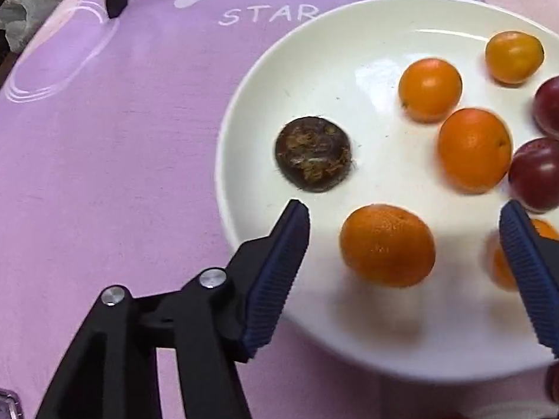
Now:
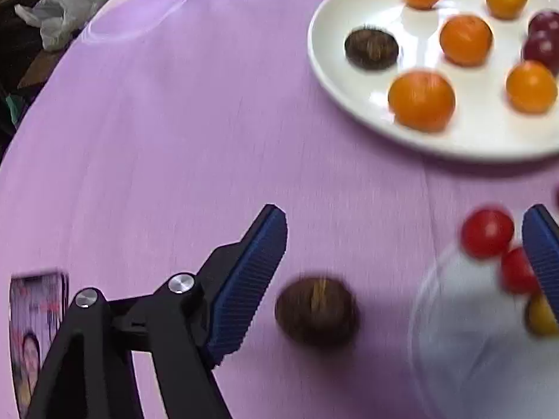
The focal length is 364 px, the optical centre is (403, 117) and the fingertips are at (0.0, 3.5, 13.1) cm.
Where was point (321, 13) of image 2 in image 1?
[253, 78]
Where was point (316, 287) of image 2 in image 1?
out of view
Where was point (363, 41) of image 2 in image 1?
[297, 153]
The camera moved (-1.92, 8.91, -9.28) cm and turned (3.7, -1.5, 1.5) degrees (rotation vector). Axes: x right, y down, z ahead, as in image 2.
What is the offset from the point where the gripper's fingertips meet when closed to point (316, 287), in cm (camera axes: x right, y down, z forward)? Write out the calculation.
Match in image 1: out of view, so can't triangulate
Depth by eye ≈ 16.3 cm
Right of the camera ≈ -4.3 cm
Down from the camera ≈ 8.5 cm
Offset = (right, down, depth) - fingertips = (-4.3, 8.5, 16.3) - (0.0, 3.5, 13.1) = (-4.3, 5.0, 3.2) cm
Between the fingers? no
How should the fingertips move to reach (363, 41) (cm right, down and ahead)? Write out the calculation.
Match in image 1: (297, 153)
Lens distortion: small
With the camera's turn undone = (297, 153) rotated by (-3.7, 1.5, -1.5) degrees = (308, 179)
Parallax in y = 179 - 41 = 138 px
Pixels from centre = 179 - 117 = 62 px
Depth = (focal length * move down - pixels from centre * move ahead) / parallax = (364 * 8.91 - 62 * (-9.28)) / 138 = (3243.24 - (-575.36)) / 138 = 3818.6 / 138 = 27.7 cm
Right of the camera = (x - centre x) * depth / focal length = (363 - 403) * 27.7 / 364 = -3.0 cm
Down from the camera = (y - centre y) * depth / focal length = (41 - 117) * 27.7 / 364 = -5.8 cm
Offset = (right, down, depth) - fingertips = (-3.0, -5.8, 27.7) - (0.0, 3.5, 13.1) = (-3.0, -9.3, 14.6) cm
Between the fingers? no
